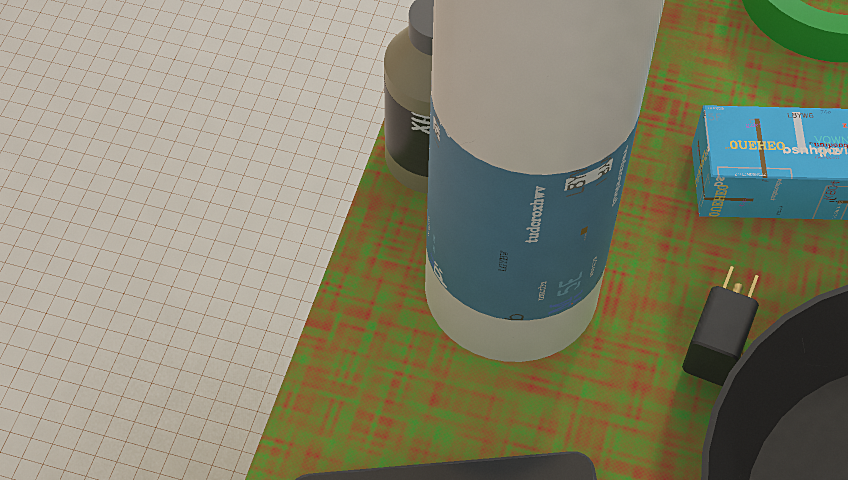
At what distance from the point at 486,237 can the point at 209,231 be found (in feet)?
3.95

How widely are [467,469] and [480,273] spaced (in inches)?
3.65

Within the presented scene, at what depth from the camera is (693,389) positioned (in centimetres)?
69.9

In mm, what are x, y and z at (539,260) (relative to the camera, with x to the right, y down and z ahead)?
(51, 9, 630)

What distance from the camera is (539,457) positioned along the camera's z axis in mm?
669

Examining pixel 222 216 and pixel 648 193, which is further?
pixel 222 216

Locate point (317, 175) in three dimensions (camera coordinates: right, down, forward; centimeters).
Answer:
(-13.6, -8.2, 184.0)

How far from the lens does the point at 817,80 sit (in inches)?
31.86

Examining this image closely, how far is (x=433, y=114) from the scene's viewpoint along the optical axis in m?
0.60

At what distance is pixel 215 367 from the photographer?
1684mm

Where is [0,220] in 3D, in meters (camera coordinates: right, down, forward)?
(-0.528, -0.024, 1.794)

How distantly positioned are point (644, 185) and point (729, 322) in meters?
0.11

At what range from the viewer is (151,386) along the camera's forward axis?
1.67 metres

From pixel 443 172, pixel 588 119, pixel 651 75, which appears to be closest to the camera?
pixel 588 119

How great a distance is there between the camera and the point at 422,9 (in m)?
0.69

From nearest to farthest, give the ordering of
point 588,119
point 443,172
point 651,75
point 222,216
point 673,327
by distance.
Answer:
1. point 588,119
2. point 443,172
3. point 673,327
4. point 651,75
5. point 222,216

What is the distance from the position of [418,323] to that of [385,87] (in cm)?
11.9

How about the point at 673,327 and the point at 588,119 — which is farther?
the point at 673,327

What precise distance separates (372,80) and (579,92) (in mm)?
1408

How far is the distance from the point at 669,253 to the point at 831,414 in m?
0.12

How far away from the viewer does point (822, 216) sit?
0.75 m

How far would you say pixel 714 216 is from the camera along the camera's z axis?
0.76 meters

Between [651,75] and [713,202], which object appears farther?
[651,75]
